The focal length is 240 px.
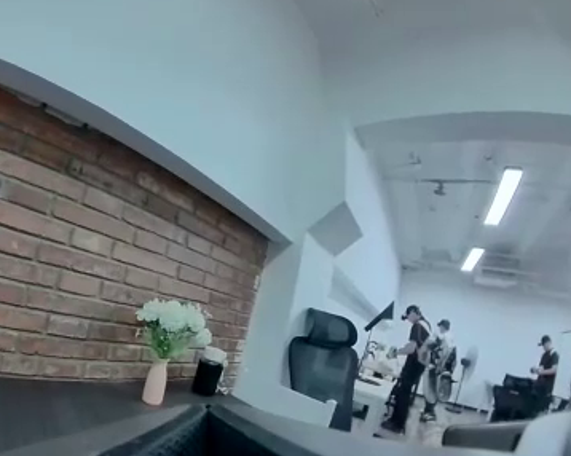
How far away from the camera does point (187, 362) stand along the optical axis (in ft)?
2.347

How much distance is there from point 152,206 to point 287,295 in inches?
26.18

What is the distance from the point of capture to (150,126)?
1.727ft

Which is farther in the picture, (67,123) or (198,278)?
(198,278)

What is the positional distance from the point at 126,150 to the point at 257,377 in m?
0.851

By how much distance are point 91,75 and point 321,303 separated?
1285 mm

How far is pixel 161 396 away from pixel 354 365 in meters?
1.007

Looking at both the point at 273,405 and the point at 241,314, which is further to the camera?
the point at 241,314

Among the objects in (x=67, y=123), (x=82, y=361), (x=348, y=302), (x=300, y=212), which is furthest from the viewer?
(x=348, y=302)

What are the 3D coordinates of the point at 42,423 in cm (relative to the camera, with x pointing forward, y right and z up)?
(18.1, -40.2, -33.2)

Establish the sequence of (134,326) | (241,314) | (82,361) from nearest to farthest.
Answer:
(82,361), (134,326), (241,314)

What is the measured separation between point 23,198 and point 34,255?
14.1 centimetres

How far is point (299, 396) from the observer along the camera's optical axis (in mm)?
654

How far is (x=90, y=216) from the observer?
48.4 centimetres

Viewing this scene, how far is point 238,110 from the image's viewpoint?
830mm

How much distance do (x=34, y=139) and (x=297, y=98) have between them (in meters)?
1.169

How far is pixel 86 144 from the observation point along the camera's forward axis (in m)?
0.490

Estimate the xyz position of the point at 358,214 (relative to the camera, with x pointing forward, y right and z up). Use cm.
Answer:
(127.9, 36.4, 7.2)

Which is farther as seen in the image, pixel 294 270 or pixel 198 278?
pixel 294 270

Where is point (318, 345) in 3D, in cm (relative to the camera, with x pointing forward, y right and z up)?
(102.8, 16.9, -51.2)

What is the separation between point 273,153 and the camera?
39.56 inches

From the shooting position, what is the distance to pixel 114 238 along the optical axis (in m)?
0.538

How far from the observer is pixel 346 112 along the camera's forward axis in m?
1.423
